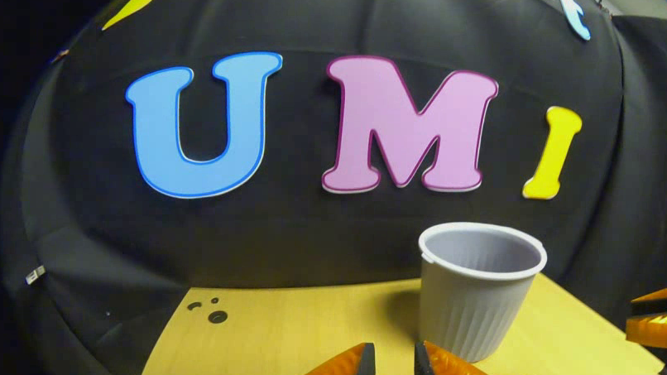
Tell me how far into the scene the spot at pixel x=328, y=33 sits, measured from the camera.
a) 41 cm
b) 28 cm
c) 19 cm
a
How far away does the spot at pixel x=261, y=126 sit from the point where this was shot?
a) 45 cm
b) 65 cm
a
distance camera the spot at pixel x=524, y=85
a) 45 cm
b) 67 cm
a
